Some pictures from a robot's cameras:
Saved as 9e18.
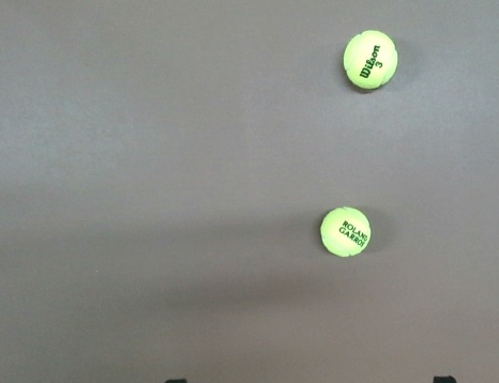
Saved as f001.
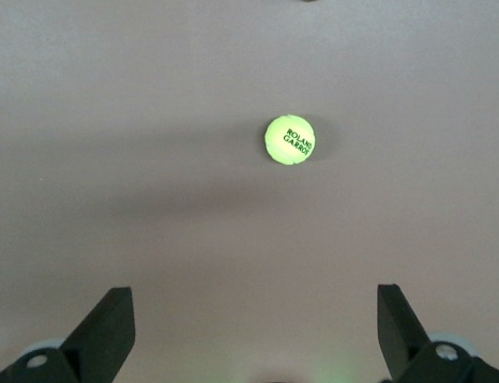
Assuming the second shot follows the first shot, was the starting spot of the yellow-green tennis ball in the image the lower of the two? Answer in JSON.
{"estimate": "yes"}

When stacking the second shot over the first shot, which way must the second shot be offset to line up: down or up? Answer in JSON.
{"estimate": "down"}

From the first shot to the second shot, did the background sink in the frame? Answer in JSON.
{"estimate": "no"}

